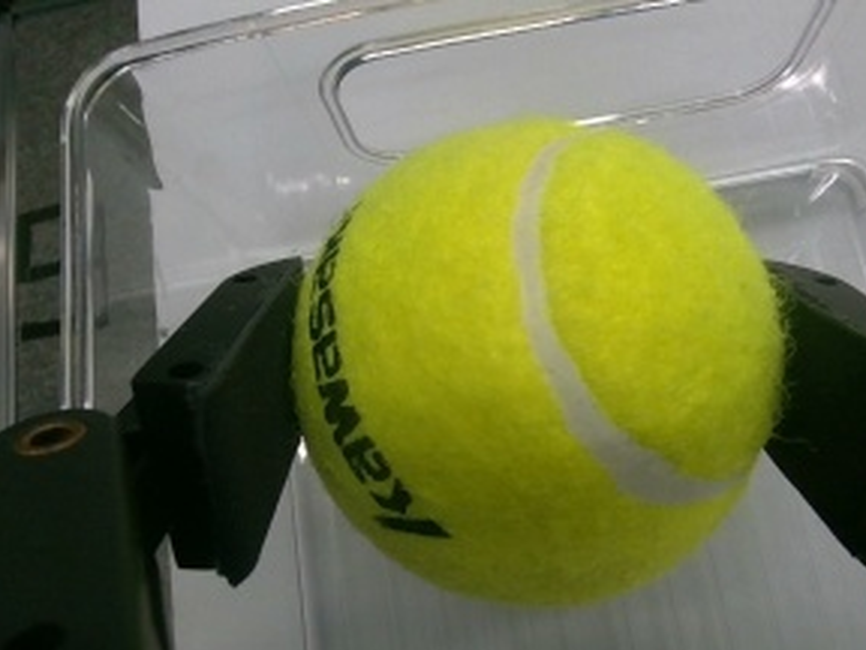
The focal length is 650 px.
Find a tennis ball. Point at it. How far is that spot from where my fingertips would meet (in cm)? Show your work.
Where the fingertips would meet: at (512, 333), depth ≈ 10.8 cm
Tennis ball: at (539, 344), depth ≈ 5.6 cm
Ahead = object depth − fingertip depth = 5.6 − 10.8 = -5.2 cm
Right of the fingertips ≈ 0.0 cm
Down from the fingertips ≈ 0.3 cm
Distance = √(ahead² + right² + down²) = √((-5.2)² + 0.0² + 0.3²) = 5.2 cm
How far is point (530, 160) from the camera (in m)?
0.063
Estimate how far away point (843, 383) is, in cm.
8.5
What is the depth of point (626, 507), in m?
0.062
